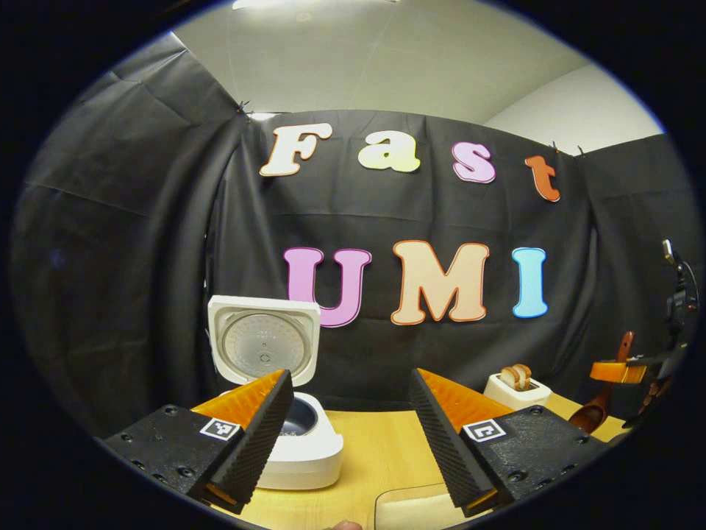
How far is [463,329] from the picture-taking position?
0.685m

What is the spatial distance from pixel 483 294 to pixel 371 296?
37.3cm

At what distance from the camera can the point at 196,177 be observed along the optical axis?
648mm

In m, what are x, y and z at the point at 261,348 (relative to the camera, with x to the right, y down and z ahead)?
(-0.196, 0.202, 0.447)

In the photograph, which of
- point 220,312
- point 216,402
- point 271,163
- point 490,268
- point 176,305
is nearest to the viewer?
point 216,402

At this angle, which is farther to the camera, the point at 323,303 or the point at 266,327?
the point at 323,303

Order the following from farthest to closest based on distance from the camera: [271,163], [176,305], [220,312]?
[271,163] > [176,305] > [220,312]

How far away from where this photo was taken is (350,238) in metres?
0.756

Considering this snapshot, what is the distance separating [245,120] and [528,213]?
1.359 meters

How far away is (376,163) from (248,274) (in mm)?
643

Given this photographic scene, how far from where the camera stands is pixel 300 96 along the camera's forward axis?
4.088ft

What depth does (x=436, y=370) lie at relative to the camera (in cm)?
68.5

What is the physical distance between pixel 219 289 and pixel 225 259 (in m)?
0.124

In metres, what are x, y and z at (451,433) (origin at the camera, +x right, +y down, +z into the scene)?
(0.040, 0.077, 0.066)

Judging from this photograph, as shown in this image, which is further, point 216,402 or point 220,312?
point 220,312

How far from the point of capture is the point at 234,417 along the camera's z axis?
0.077 meters

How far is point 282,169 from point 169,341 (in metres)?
0.812

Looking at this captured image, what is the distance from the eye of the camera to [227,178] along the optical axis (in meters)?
0.785

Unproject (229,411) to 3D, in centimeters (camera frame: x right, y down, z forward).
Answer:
(-6.0, 8.0, 8.1)

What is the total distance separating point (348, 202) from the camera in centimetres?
77.4

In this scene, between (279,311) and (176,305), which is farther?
(176,305)

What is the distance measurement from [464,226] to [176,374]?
3.544 feet

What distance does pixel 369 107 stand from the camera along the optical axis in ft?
4.753
